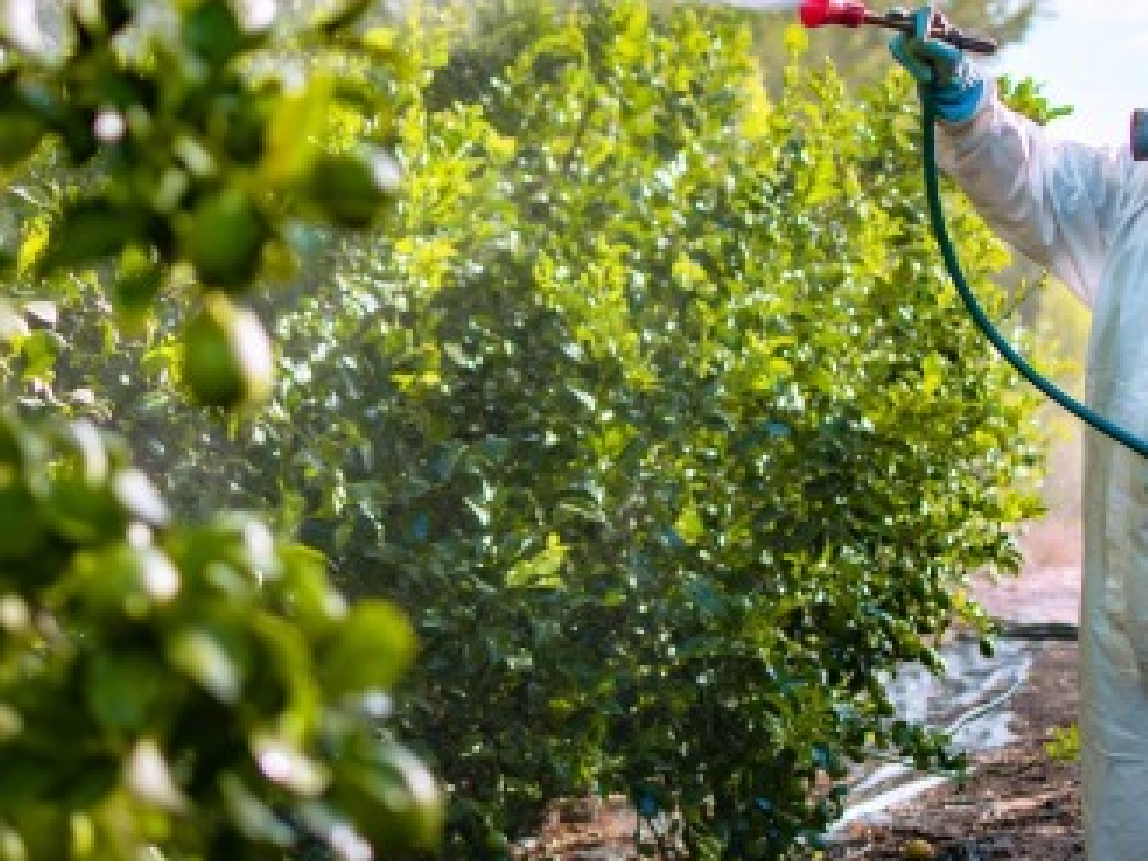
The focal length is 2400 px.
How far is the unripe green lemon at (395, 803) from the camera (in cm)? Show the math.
Edges: (393, 742), (393, 851)
Actual size ≈ 4.8 cm
Size in pixels = 851 - 742 = 109 px
Distance = focal length × actual size / size in pixels = 2400 × 4.8 / 109 = 105.7 cm
